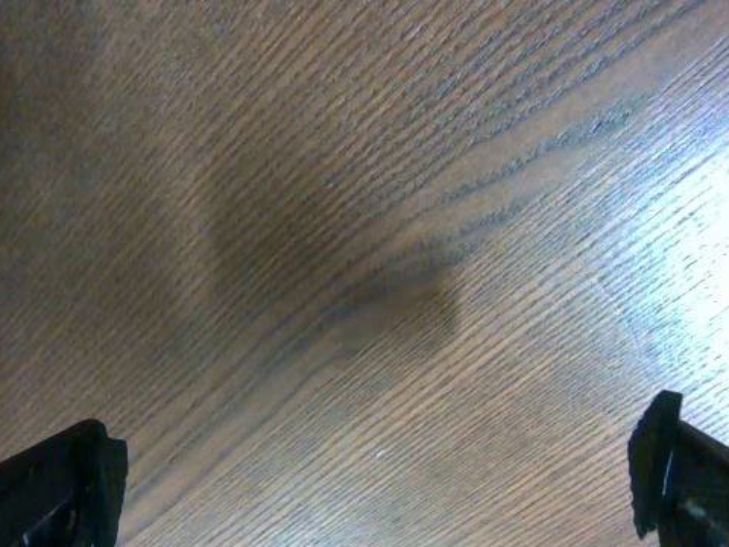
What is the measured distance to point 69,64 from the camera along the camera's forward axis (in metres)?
0.132

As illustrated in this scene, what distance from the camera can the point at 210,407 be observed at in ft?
0.518

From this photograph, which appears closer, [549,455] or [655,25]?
[655,25]

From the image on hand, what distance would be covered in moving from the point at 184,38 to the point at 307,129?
40mm

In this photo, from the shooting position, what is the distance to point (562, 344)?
14.4 centimetres

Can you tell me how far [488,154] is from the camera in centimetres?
13.1

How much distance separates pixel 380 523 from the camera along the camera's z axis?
0.165 m

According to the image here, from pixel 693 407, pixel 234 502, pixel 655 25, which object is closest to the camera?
pixel 655 25

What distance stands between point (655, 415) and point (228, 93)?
12.2cm

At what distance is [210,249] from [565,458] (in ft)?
0.412

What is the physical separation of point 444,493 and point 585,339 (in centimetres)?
6.7

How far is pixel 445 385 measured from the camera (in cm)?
15.0

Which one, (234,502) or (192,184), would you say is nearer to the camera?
(192,184)

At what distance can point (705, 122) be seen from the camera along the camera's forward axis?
0.125 metres

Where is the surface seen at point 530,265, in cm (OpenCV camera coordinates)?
(4.6, -0.2, 13.8)

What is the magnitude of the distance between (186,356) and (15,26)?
4.07 inches

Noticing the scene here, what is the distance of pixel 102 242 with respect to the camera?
145mm

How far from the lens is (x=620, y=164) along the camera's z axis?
129mm

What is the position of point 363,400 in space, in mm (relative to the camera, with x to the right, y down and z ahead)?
(0, 39, 153)

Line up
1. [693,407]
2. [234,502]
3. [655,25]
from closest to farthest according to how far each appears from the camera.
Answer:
[655,25] → [693,407] → [234,502]

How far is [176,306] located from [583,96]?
12.8cm

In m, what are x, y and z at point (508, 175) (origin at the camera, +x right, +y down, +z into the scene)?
(0.038, -0.026, 0.132)

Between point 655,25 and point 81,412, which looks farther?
point 81,412
